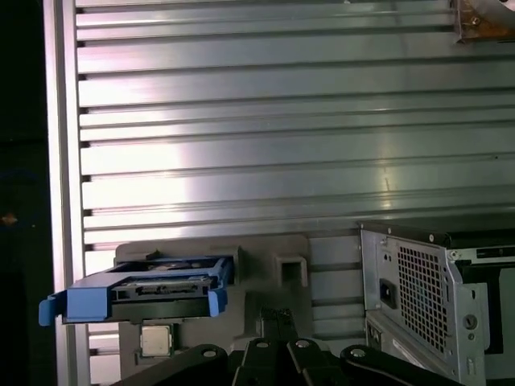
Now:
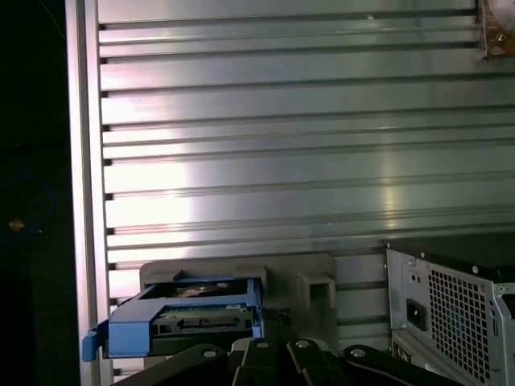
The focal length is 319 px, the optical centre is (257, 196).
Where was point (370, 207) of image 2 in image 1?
[348, 189]
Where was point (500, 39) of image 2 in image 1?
[474, 23]
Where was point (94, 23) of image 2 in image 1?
[71, 7]
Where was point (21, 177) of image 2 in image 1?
[15, 171]
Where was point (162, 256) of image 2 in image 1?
[139, 236]
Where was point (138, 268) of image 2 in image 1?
[114, 249]
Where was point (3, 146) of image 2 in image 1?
out of view
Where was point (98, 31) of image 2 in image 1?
[75, 15]
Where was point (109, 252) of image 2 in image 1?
[86, 234]
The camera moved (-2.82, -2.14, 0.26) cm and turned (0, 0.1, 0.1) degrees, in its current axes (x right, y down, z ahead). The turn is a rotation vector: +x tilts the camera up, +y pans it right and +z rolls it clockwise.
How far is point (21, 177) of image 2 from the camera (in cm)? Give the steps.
Same point in image 1: (15, 171)
Lens distortion: small
Without the rotation = (15, 171) rotated by (0, -0.1, -0.1) degrees = (14, 171)
Parallax in x = 14 - 21 = -7 px, too small to triangulate
Depth: about 116.3 cm
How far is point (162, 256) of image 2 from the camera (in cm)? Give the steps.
Same point in image 1: (139, 236)
Lens distortion: small
Without the rotation = (139, 236) rotated by (0, -0.1, -0.1) degrees = (138, 236)
Parallax in x = 138 - 162 = -24 px
Pixels from centre = 138 - 257 = -119 px
Depth = (focal length * move right - pixels from centre * move ahead) / parallax = (319 * (-2.82) - (-119) * 0.26) / (-24) = (-899.58 - (-30.94)) / (-24) = -868.64 / (-24) = 36.2 cm
